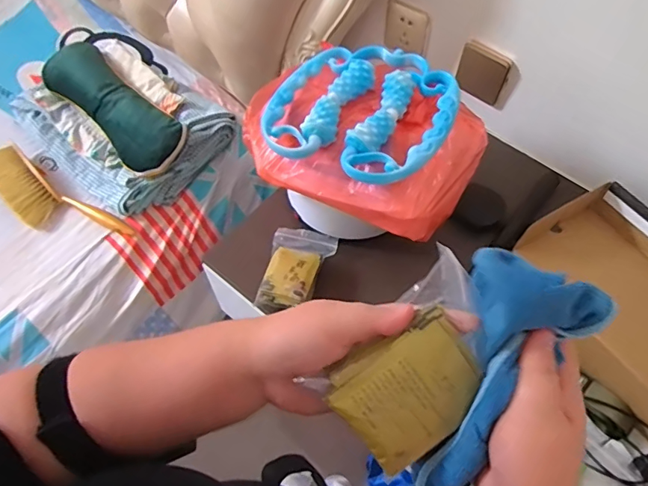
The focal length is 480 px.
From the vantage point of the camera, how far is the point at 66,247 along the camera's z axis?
3.249ft

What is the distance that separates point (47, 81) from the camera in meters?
1.152

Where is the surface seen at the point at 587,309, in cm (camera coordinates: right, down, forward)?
(14.5, 3.7, 25.5)

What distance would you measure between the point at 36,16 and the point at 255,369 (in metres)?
1.459

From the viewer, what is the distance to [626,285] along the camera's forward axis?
637 mm

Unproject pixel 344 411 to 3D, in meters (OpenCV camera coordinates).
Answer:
(0.012, 0.101, 0.282)

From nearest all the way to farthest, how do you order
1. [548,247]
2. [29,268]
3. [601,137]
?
[548,247]
[601,137]
[29,268]

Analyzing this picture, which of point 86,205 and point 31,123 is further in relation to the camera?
point 31,123

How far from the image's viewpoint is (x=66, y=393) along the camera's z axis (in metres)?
0.306

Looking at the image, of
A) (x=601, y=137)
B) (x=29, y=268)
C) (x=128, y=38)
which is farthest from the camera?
(x=128, y=38)

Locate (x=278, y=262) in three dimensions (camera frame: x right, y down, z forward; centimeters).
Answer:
(-6.5, 2.9, 68.6)

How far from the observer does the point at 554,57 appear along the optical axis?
807 millimetres

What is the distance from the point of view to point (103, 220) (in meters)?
1.009

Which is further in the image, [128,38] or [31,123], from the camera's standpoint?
[128,38]

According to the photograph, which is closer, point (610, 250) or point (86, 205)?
point (610, 250)

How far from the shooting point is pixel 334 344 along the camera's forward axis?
11.41 inches

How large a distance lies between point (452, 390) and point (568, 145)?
70.9 centimetres

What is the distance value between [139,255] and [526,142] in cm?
78.8

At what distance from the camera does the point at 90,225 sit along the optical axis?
1012 mm

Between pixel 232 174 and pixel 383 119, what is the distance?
0.553 m

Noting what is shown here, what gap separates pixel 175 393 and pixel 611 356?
53.8cm

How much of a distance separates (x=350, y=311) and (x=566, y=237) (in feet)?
1.612

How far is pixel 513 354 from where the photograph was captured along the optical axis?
27.0 centimetres
